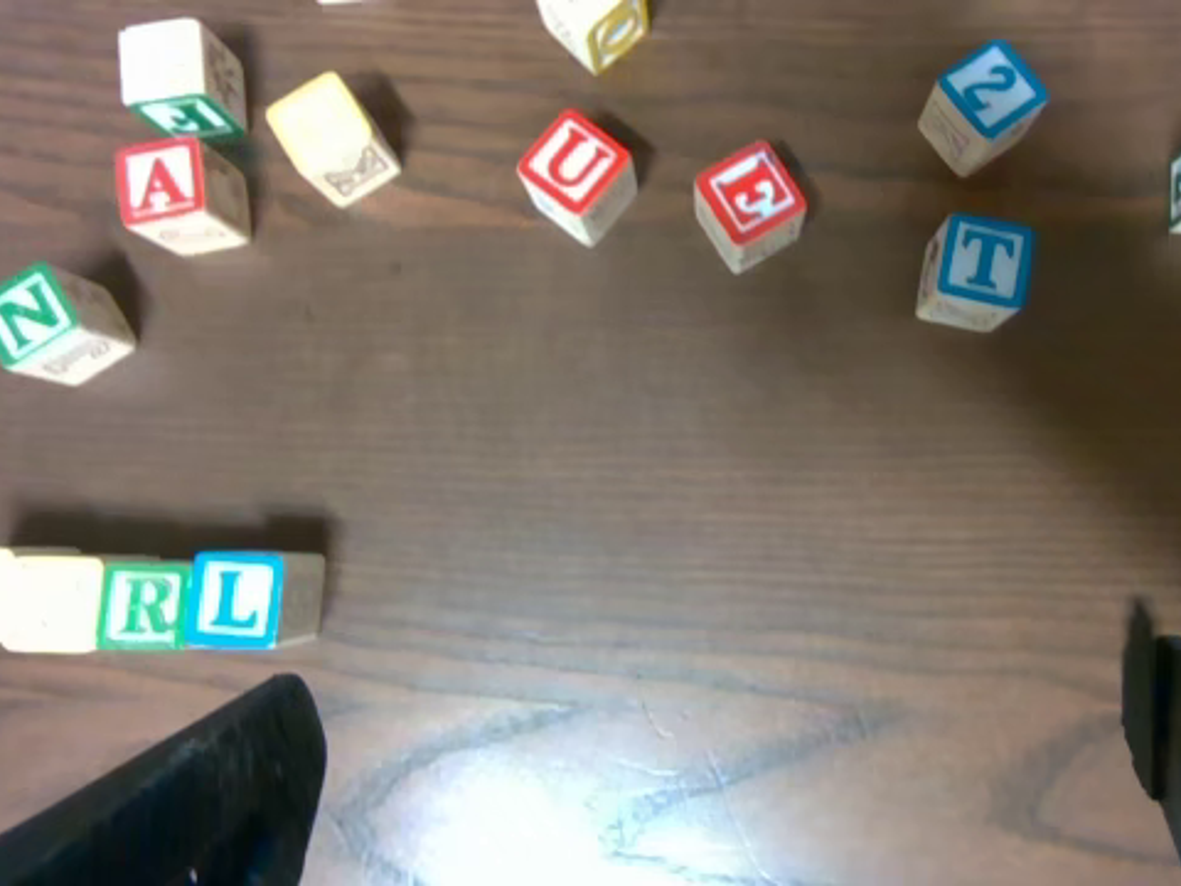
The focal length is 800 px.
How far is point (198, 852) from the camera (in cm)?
7.1
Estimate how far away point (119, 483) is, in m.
0.295
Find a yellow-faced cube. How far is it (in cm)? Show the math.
Location: (335, 146)
Endpoints: (295, 167), (367, 119)
Apparent size = sqrt((367 - 295)^2 + (167 - 119)^2) = 87 px
Actual size: about 3.0 cm
Depth = focal length * actual size / apparent size = 800 * 3.0 / 87 = 27.6 cm
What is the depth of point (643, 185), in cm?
31.0
